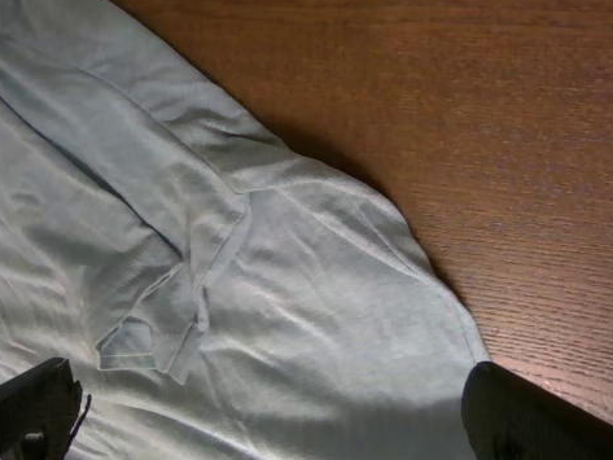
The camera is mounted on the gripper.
Compute the norm of the vector from pixel (357, 138) to pixel (509, 52). Measure in metres. Leave out the unit.
0.068
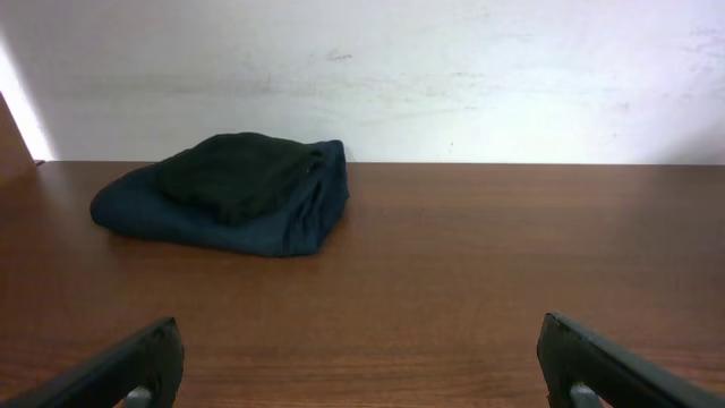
Compute the norm of the vector from pixel (195, 66) to pixel (462, 194). Measure in metres. Leave out the unit.
0.445
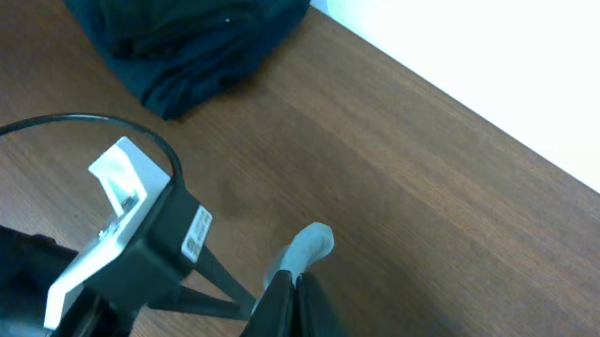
Compute the norm of the vector from pixel (42, 295) to pixel (55, 9). Measure in metres. Leave out the unit.
0.472
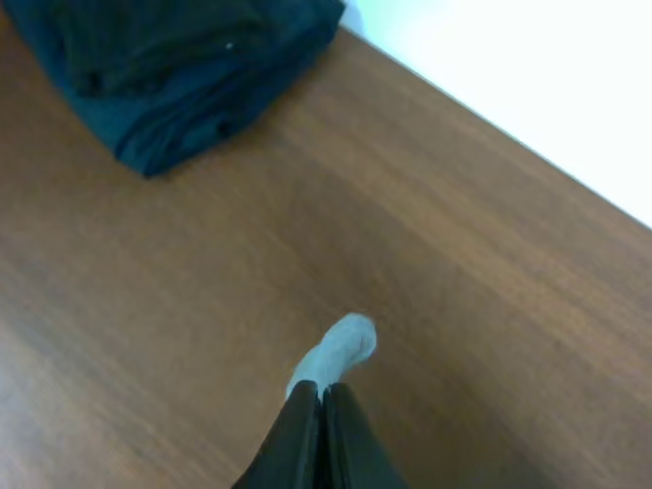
Compute the norm of the vector from pixel (238, 222) to pixel (450, 79). Measure in metres. Leave out the unit.
0.251
